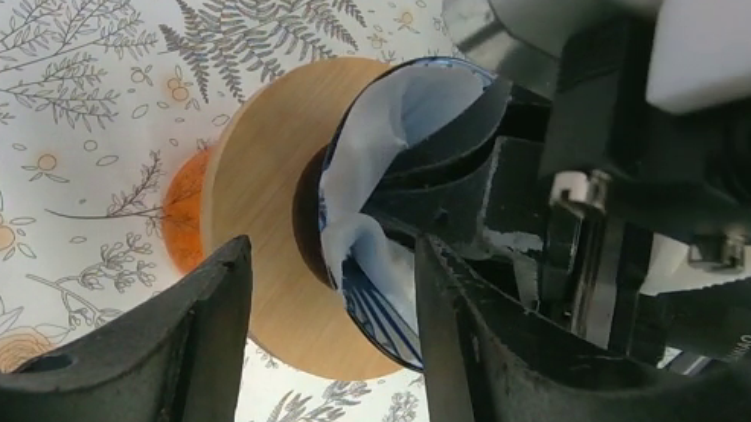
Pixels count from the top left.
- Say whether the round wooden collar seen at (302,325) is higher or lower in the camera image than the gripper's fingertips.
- Lower.
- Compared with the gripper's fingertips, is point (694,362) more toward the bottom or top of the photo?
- Bottom.
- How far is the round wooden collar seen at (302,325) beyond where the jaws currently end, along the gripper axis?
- 0.013m.
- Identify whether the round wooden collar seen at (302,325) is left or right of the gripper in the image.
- Left.
